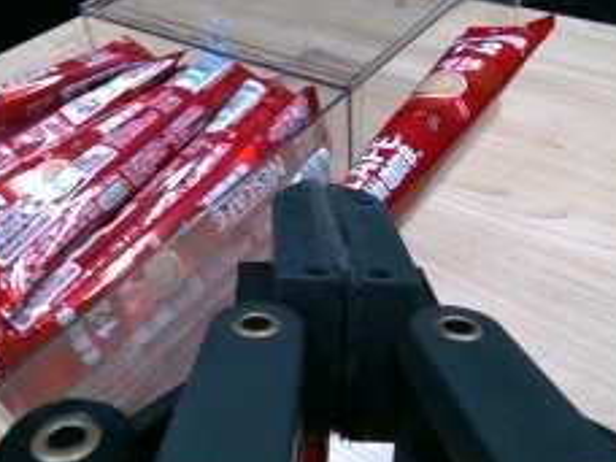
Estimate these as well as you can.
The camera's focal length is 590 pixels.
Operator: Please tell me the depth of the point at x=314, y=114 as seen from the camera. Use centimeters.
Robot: Around 22.8 centimeters
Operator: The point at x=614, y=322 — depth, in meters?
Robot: Around 0.264 meters
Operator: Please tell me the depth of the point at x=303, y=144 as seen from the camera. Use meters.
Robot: Around 0.220 meters
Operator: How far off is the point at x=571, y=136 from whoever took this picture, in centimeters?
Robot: Around 36.3 centimeters
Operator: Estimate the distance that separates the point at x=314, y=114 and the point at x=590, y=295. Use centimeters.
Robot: Around 15.4 centimeters
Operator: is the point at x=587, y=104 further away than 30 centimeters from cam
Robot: Yes
